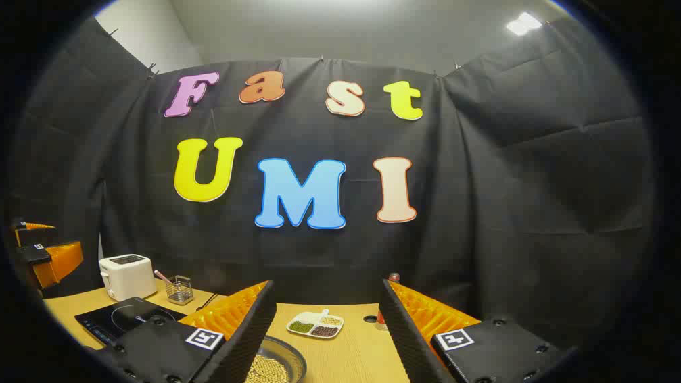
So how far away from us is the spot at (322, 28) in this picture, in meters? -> 1.687 meters
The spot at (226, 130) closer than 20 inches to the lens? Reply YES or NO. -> NO
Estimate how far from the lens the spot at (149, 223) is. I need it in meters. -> 0.712 meters
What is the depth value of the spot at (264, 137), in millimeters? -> 880 millimeters
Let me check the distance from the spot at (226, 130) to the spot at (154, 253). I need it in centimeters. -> 75.0 centimeters
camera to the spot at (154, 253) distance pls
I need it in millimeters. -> 690 millimeters
